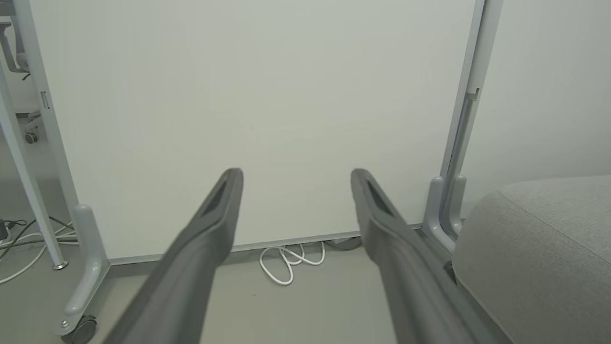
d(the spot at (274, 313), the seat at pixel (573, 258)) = 59.5 centimetres.
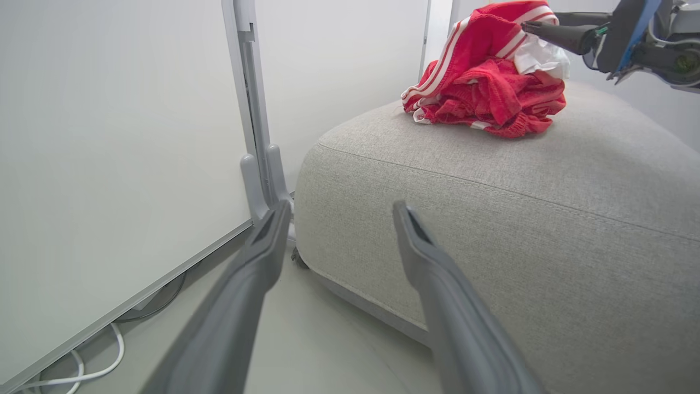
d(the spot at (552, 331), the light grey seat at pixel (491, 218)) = 13.0 centimetres.
